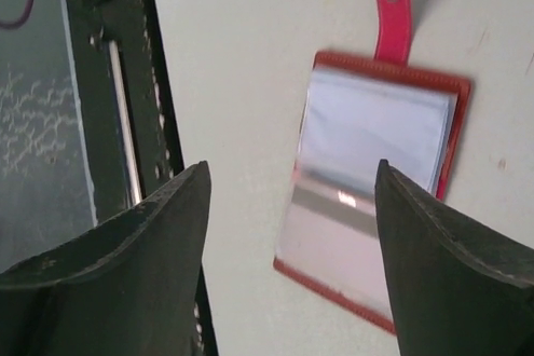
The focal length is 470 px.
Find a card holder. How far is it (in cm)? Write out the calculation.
Position in the image: (385, 107)
Edge pixels: (335, 301), (410, 8)
Size in pixels = √((410 - 335)² + (301 - 8)²) = 302 px
Actual size ≈ 19.0 cm
Distance from the camera = focal length · actual size / size in pixels = 470 · 19.0 / 302 = 29.6 cm
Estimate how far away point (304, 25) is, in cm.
32.7
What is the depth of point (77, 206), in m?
0.48
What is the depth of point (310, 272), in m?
0.31
